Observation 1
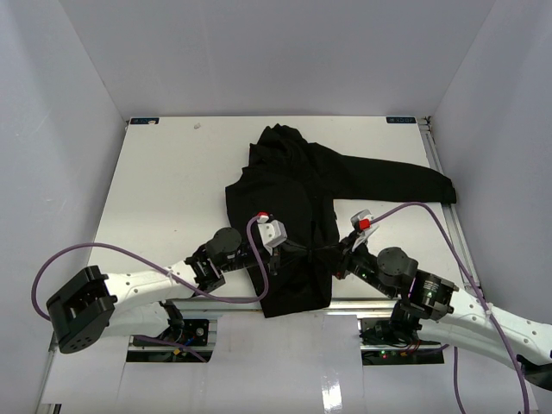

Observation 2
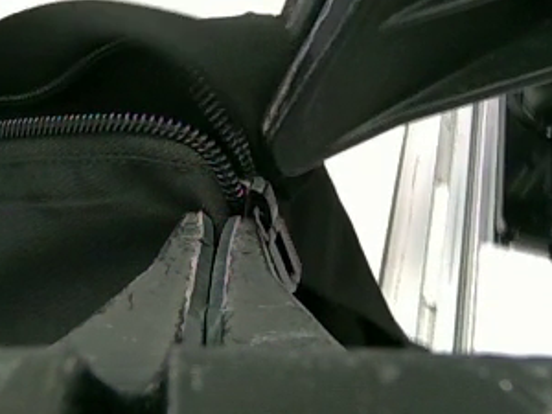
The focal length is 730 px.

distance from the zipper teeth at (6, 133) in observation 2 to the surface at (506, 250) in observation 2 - 0.267 m.
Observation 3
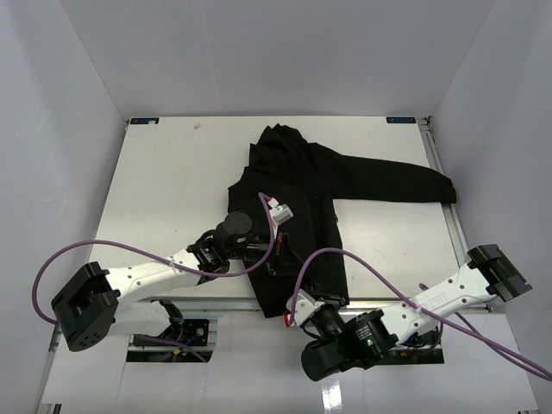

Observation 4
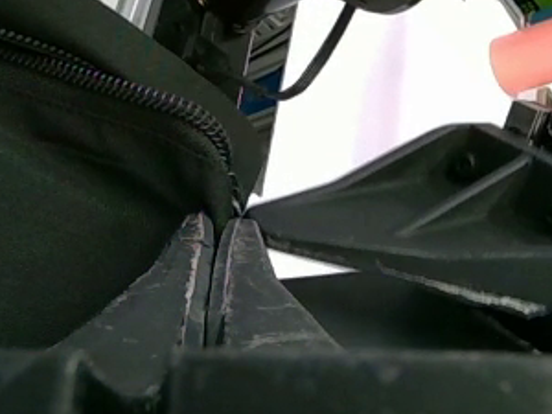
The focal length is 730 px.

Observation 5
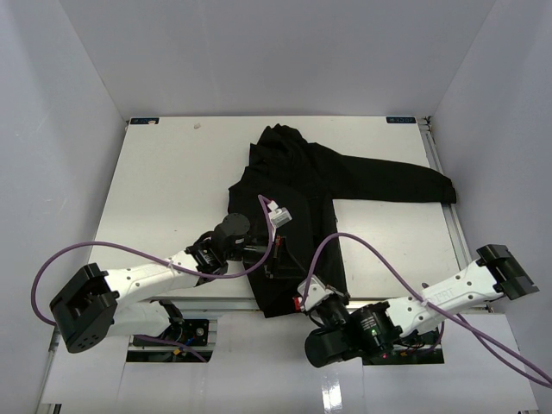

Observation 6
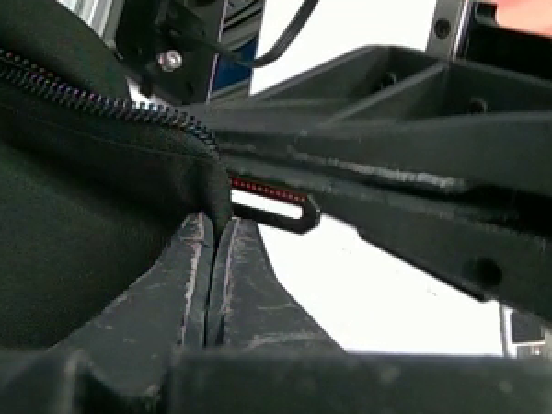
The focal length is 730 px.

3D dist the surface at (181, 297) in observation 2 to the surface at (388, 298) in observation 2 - 0.269 m.
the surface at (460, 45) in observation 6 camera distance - 0.200 m.
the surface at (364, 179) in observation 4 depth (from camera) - 0.191 m.
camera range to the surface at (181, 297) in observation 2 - 0.100 m.
